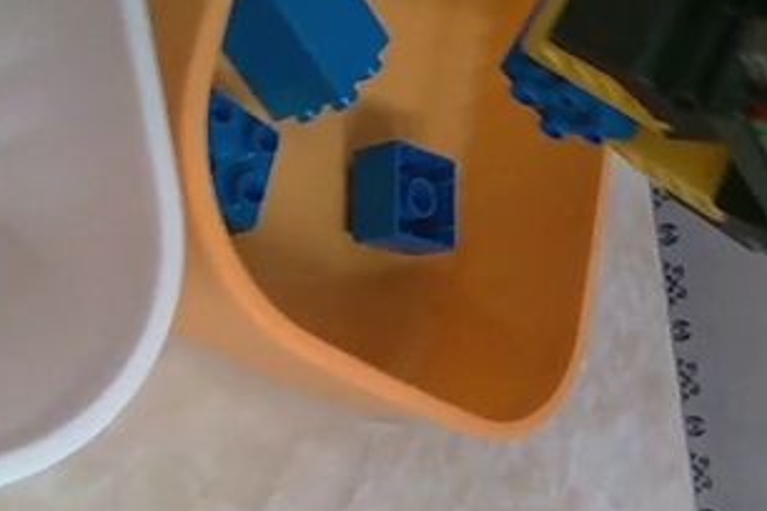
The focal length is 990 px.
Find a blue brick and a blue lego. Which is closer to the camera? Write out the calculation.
Blue brick: at (244, 144), depth ≈ 27.4 cm
Blue lego: at (402, 186), depth ≈ 32.7 cm
Compare the depths: 27.4 < 32.7
Closer to the camera: blue brick
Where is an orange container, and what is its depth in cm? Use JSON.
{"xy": [462, 339], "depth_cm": 34.8}
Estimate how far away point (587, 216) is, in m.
0.337
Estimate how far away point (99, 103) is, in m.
0.205
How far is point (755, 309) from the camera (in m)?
0.570
